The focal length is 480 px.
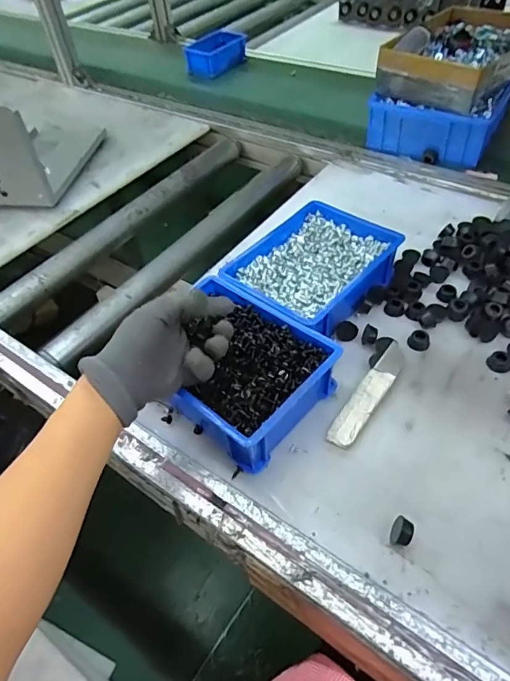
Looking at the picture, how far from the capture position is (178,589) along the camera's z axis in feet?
3.468

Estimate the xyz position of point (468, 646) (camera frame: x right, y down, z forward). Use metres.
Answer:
(0.160, 0.229, 0.357)

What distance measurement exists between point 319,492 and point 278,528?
2.02 inches

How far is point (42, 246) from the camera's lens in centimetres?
78.5

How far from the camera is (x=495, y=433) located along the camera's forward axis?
1.534ft

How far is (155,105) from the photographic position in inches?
41.67

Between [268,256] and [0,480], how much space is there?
38.8 centimetres

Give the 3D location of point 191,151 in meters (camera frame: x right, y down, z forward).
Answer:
(-0.124, -0.368, 0.925)

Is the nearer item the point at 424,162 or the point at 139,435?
the point at 139,435

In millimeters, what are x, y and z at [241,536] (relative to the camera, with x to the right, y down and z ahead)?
(-12, 175, 424)

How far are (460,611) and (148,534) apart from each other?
32.36 inches

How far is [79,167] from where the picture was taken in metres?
0.886

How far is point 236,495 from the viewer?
449 millimetres

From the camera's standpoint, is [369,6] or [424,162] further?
[369,6]

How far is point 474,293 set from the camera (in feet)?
1.857

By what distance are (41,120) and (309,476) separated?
3.432 ft

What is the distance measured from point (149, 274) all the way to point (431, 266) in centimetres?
39.5

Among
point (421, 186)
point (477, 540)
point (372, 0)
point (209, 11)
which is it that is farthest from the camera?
point (209, 11)

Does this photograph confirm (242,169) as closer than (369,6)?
Yes

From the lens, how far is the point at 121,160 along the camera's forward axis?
90.9cm

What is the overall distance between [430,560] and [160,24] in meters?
1.432

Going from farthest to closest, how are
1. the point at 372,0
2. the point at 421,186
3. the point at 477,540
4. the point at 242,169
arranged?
1. the point at 372,0
2. the point at 242,169
3. the point at 421,186
4. the point at 477,540

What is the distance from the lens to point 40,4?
3.465ft
